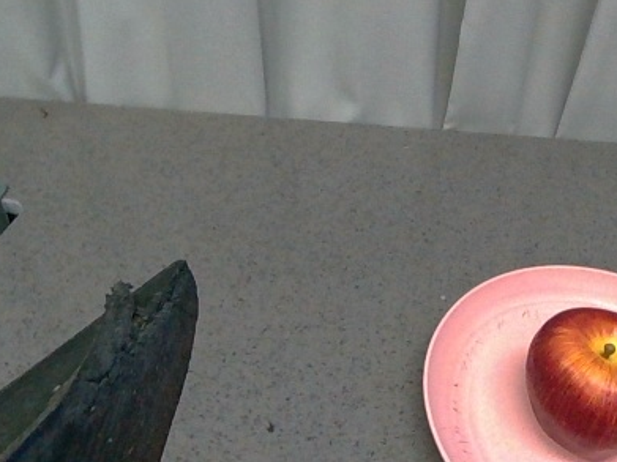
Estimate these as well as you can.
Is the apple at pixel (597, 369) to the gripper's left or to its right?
Right
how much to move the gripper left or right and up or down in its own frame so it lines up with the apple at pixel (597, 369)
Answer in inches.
4.0in right, 8.0in down
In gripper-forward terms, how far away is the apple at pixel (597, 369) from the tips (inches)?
Roughly 6.6in
